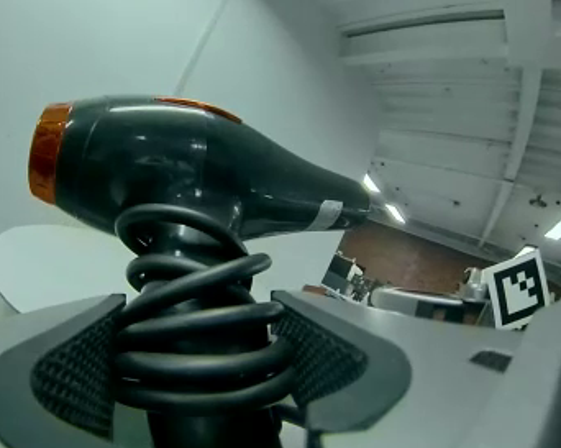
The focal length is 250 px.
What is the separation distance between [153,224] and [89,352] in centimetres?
6.0

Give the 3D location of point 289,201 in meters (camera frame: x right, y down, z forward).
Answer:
(0.005, -0.013, 0.142)

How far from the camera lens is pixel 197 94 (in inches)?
36.42

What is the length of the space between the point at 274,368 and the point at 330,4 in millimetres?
1960

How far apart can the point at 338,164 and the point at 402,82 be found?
3.025 feet

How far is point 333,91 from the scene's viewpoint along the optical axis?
1.630 meters

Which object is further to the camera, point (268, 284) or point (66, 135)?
point (268, 284)

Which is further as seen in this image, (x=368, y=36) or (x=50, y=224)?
(x=368, y=36)

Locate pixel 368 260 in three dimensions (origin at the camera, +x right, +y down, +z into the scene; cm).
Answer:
(207.4, 86.4, 611.9)

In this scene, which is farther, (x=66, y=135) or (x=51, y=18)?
(x=51, y=18)

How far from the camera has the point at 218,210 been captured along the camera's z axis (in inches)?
4.59

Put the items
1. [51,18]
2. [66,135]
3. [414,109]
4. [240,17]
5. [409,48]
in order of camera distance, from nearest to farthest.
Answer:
1. [66,135]
2. [51,18]
3. [240,17]
4. [409,48]
5. [414,109]

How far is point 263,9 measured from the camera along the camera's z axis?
101.2 centimetres

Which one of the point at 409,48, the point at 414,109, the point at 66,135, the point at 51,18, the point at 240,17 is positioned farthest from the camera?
the point at 414,109

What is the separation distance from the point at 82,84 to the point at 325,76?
4.809ft

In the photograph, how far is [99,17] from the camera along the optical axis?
51.6cm

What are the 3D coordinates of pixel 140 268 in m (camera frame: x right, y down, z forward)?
(-0.059, 0.021, 0.096)

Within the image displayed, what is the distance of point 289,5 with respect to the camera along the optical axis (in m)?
1.127

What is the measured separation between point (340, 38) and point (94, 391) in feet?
6.847

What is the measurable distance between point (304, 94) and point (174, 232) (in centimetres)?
154.9

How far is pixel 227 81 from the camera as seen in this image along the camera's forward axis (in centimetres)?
100.9

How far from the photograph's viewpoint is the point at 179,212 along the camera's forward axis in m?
0.101

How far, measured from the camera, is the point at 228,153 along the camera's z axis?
115 millimetres
